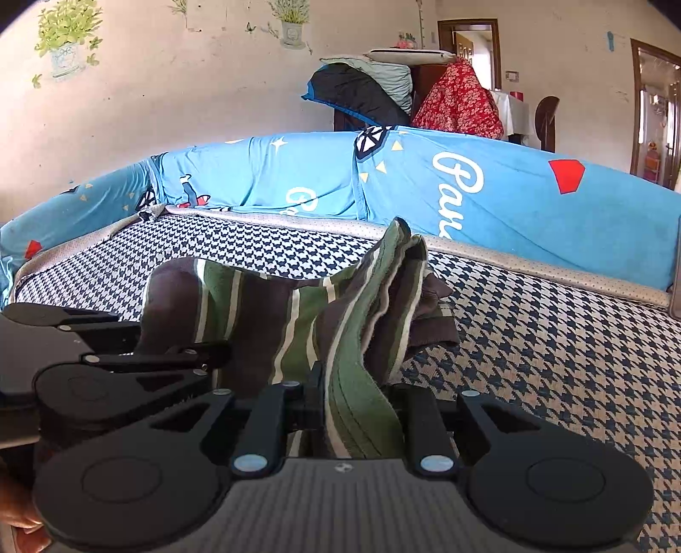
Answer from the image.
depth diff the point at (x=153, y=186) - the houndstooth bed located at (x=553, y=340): 20.7 in
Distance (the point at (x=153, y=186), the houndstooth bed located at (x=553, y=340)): 40.6 in
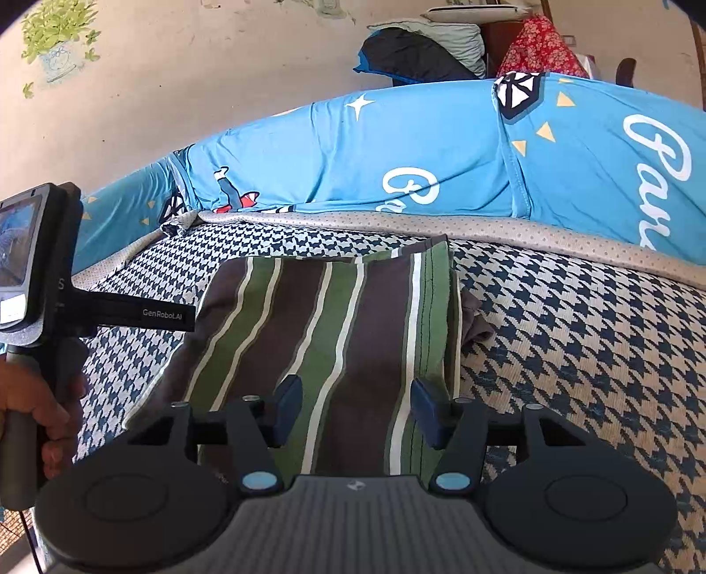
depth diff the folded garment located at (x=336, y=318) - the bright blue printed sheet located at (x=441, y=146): -3.7 in
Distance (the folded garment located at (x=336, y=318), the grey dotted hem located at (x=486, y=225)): 7.4 in
